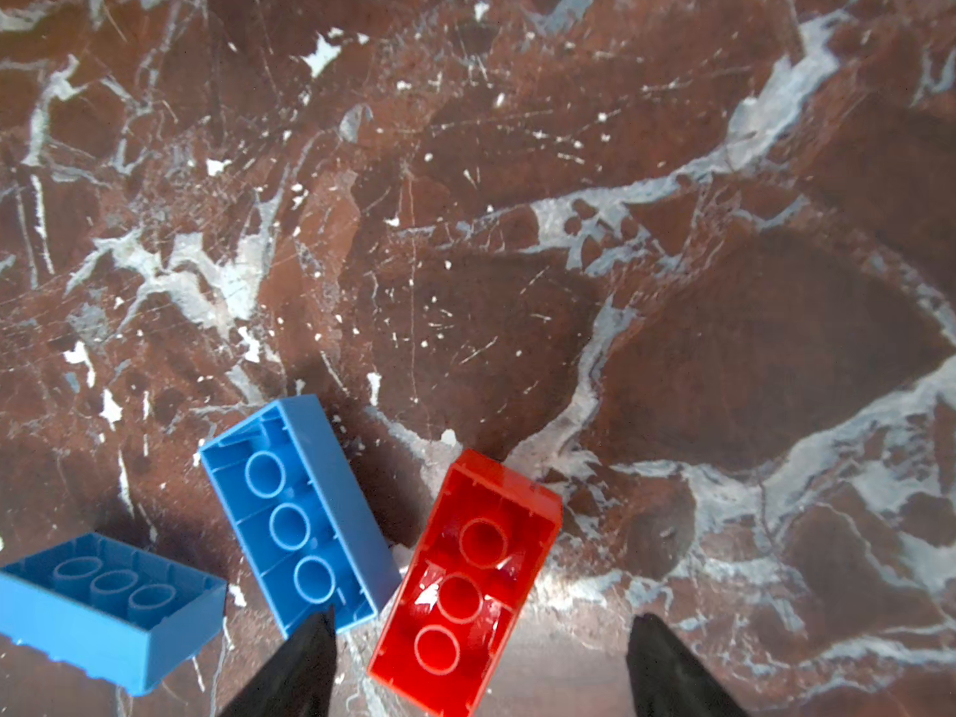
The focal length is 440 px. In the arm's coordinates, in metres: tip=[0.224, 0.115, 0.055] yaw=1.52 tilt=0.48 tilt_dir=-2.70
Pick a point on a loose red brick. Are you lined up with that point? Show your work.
Loose red brick: pixel (467, 583)
Going straight down, the gripper lands at: (492, 581)
Gap right in the image ≈ -0.007 m
Gap up in the image ≈ -0.002 m
Image right, in the arm's axes = (cos(yaw), sin(yaw)) = (cos(1.52), sin(1.52)) = (0.051, 0.999)
Image up, in the arm's axes = (-sin(yaw), cos(yaw)) = (-0.999, 0.051)
Move = gap right · image right + gap up · image up = -0.007 · (0.051, 0.999) + (-0.002) · (-0.999, 0.051) = (0.002, -0.007) m
Goal = tip + move = (0.224, 0.115) + (0.002, -0.007) = (0.226, 0.108) m
Length of the move = √(0.002² + (-0.007)²) = 0.007 m
Lined up (within 0.02 m)? 0.007 < 0.02, so yes
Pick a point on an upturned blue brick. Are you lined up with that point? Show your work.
Upturned blue brick: pixel (301, 523)
Going straight down, the gripper lands at: (492, 581)
Gap right in the image ≈ -0.060 m
Gap up in the image ≈ 0.009 m
Image right, in the arm's axes = (cos(yaw), sin(yaw)) = (cos(1.52), sin(1.52)) = (0.051, 0.999)
Image up, in the arm's axes = (-sin(yaw), cos(yaw)) = (-0.999, 0.051)
Move = gap right · image right + gap up · image up = -0.060 · (0.051, 0.999) + 0.009 · (-0.999, 0.051) = (-0.012, -0.059) m
Goal = tip + move = (0.224, 0.115) + (-0.012, -0.059) = (0.212, 0.056) m
Length of the move = √((-0.012)² + (-0.059)²) = 0.060 m
Lined up (within 0.02 m)? 0.060 ≥ 0.02, so no
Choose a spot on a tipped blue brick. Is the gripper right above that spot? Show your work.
Tipped blue brick: pixel (104, 611)
Going straight down, the gripper lands at: (492, 581)
Gap right in the image ≈ -0.121 m
Gap up in the image ≈ -0.017 m
Image right, in the arm's axes = (cos(yaw), sin(yaw)) = (cos(1.52), sin(1.52)) = (0.051, 0.999)
Image up, in the arm's axes = (-sin(yaw), cos(yaw)) = (-0.999, 0.051)
Move = gap right · image right + gap up · image up = -0.121 · (0.051, 0.999) + (-0.017) · (-0.999, 0.051) = (0.011, -0.122) m
Goal = tip + move = (0.224, 0.115) + (0.011, -0.122) = (0.235, -0.007) m
Length of the move = √(0.011² + (-0.122)²) = 0.122 m
Lined up (within 0.02 m)? 0.122 ≥ 0.02, so no
